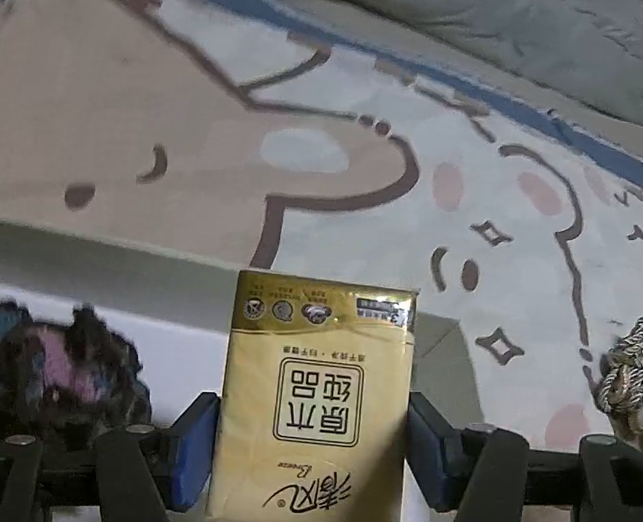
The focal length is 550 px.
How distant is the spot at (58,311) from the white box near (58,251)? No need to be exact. approximately 0.04 m
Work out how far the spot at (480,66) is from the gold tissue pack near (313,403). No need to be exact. approximately 0.60 m
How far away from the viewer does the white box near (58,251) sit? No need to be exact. approximately 0.23 m
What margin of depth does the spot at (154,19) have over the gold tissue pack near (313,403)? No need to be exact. approximately 0.26 m
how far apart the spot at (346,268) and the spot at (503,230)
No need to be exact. approximately 0.15 m
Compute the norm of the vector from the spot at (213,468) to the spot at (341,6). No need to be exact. approximately 0.58 m
